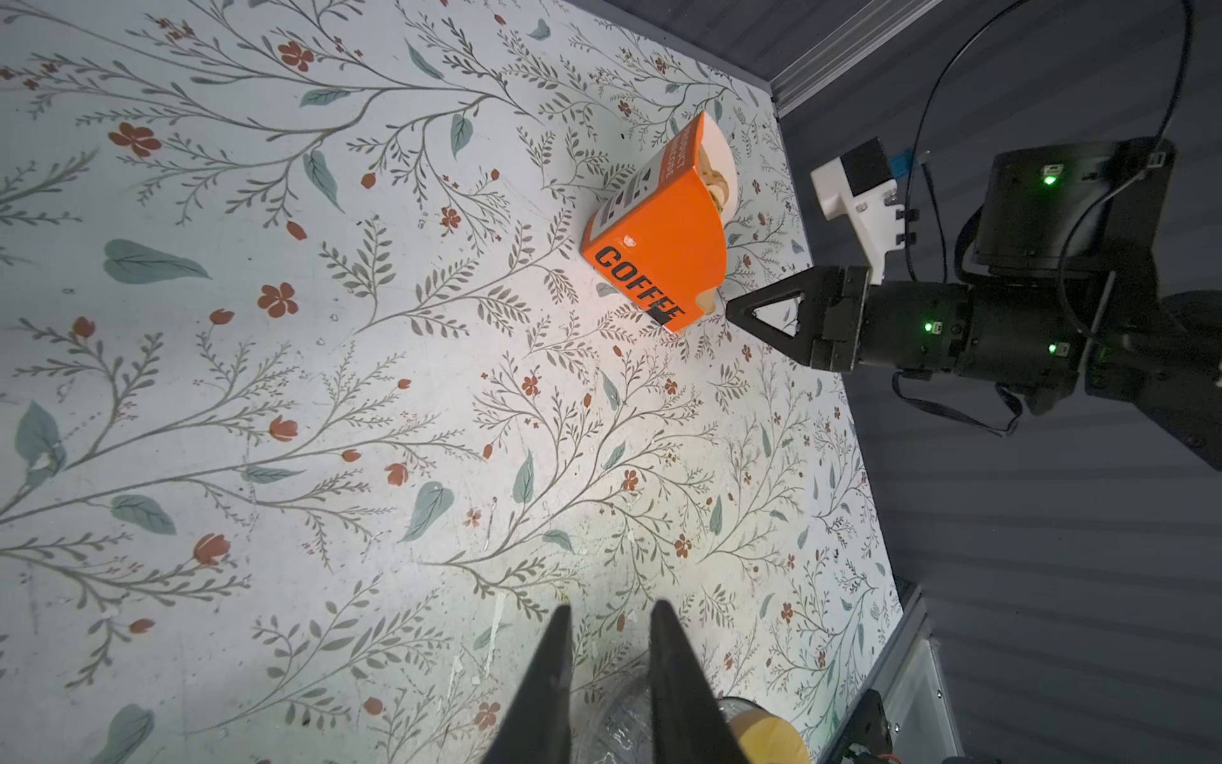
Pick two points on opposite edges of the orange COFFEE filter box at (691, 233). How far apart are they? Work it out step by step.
Actual span ≈ 8.9 cm
Endpoints: (635, 174), (725, 268)
Apparent span = √((725 − 635)² + (268 − 174)²) = 130 px
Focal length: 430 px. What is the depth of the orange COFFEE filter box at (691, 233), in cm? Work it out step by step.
Distance from the camera = focal length × actual span ÷ apparent span = 430 × 8.9 ÷ 130 = 29.4 cm
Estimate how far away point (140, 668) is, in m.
0.168
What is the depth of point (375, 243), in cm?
24.7
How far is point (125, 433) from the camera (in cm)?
17.5
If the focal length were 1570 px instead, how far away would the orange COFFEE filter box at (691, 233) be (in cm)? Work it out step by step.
Distance from the camera = focal length × actual span ÷ apparent span = 1570 × 8.9 ÷ 130 = 107.5 cm
